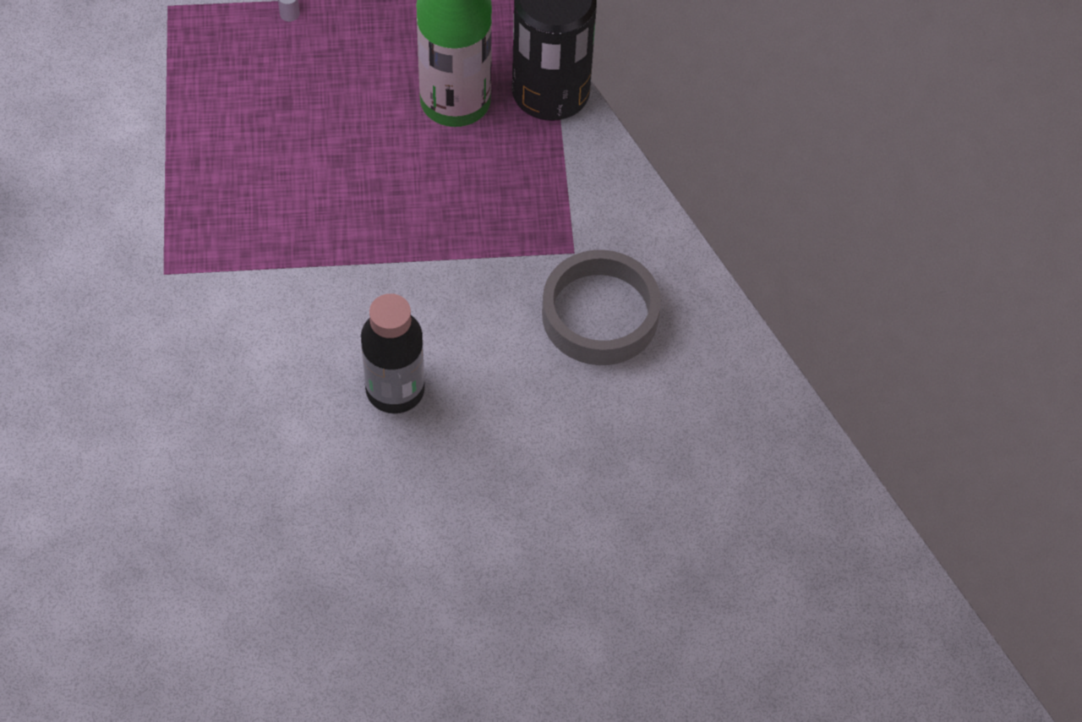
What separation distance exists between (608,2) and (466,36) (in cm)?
102.1

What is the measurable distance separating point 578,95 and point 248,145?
27.6 cm

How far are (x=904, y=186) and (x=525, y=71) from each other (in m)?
0.92

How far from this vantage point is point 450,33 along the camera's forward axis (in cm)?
163.1

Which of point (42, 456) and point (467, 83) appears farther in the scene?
point (467, 83)

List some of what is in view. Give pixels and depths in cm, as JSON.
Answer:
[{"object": "cap", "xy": [289, 9], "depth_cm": 177.3}, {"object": "bottle", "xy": [392, 355], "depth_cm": 152.3}]

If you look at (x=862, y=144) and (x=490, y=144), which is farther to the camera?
(x=862, y=144)

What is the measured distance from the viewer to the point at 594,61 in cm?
257.8

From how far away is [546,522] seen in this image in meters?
1.55

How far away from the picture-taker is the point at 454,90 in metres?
1.69

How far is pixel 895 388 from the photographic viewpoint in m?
2.35

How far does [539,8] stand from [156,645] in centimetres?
57.7

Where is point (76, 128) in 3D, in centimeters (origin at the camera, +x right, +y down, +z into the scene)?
(-38.5, -19.2, 172.3)

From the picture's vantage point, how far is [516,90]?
1.73 metres

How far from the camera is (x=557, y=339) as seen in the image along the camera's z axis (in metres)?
1.62

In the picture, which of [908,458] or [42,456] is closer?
[42,456]

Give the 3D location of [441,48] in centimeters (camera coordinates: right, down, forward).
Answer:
(-7.9, -24.8, 164.8)

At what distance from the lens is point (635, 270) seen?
1.64 metres
